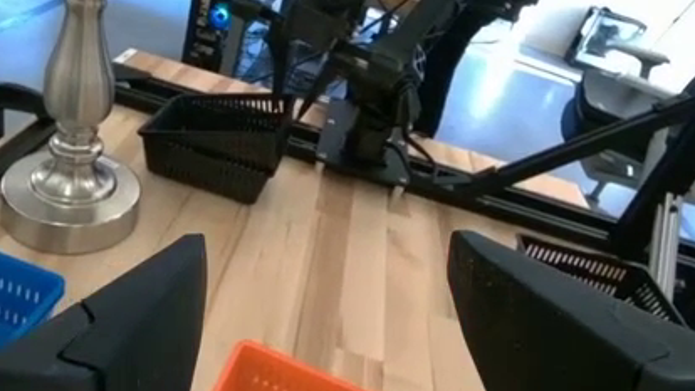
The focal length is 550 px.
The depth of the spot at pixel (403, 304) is 22.2in.
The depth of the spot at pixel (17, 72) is 88.3in.
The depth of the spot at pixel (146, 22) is 126.0in.
